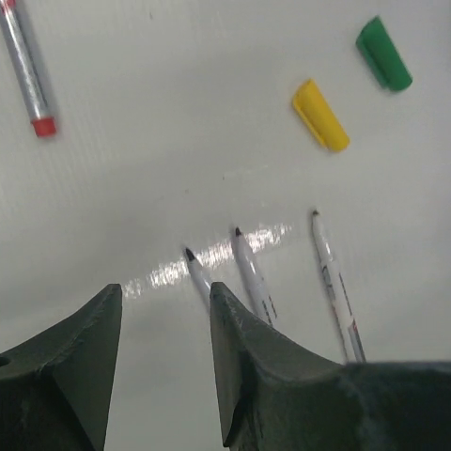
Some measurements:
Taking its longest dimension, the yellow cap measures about 4.1 cm.
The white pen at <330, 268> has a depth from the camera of 21.7 cm.
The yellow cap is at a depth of 19.0 cm.
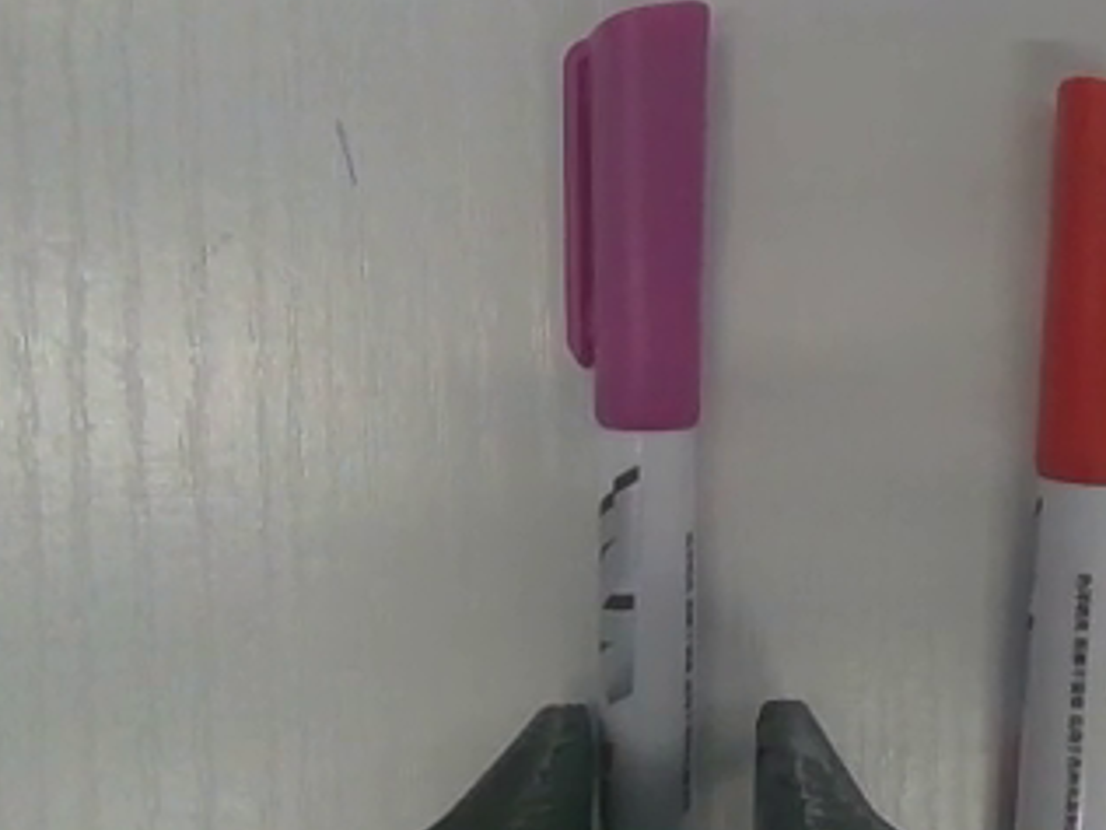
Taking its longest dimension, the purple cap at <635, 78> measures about 4.1 cm.
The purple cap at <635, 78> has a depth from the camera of 13.0 cm.
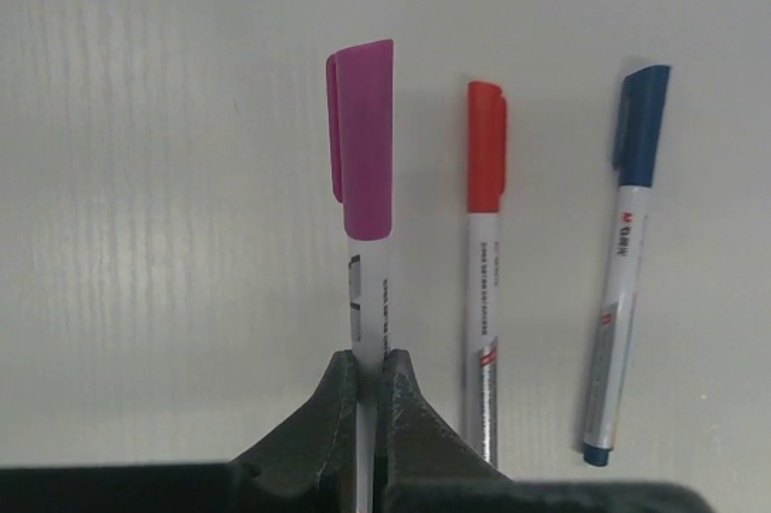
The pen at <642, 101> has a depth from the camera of 18.4 cm.
